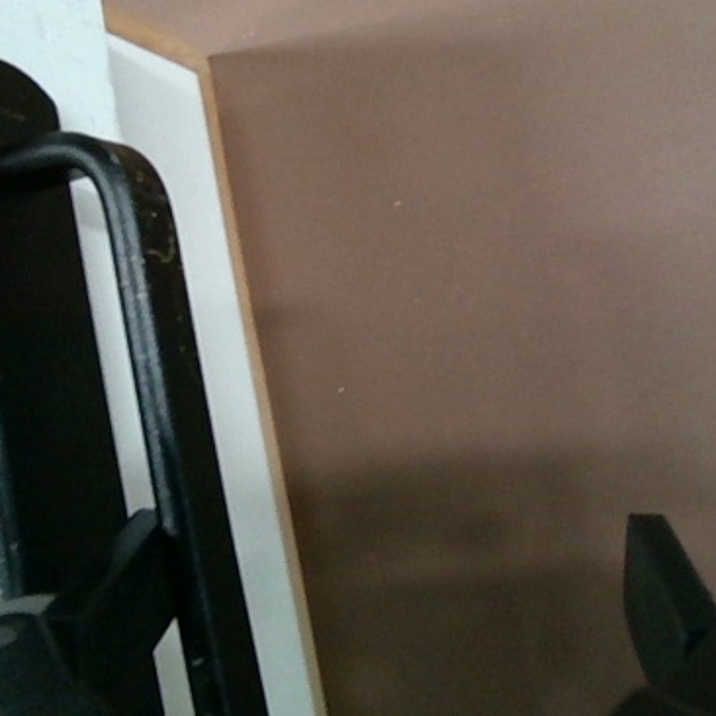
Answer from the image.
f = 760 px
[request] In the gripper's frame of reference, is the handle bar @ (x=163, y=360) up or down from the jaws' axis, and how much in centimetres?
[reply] up 4.7 cm
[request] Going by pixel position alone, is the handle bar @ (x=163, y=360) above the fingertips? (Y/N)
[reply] Y
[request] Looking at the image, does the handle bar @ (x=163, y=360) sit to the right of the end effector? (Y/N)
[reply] N
